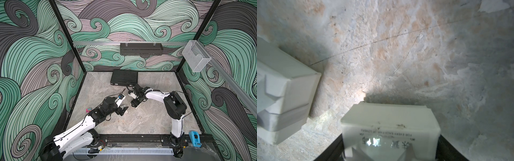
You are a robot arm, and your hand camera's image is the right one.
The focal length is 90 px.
Camera-to-point at [420, 51] range? Use a full sentence.

The distance from the camera to the point at [420, 51] is 88 millimetres.

How much distance lies between the point at [340, 22] and the point at [338, 18], point to point? Use a full sentence.

The estimated distance from the point at [338, 18] to the point at [340, 22] is 4 millimetres.

Find the distance between the point at [418, 51] and the camera. Use a full sentence.

The point at [418, 51] sits 89 millimetres from the camera.

how far between the point at [316, 24] and the point at [418, 51]
Use a full sentence.

The point at [316, 24] and the point at [418, 51] are 114 millimetres apart.

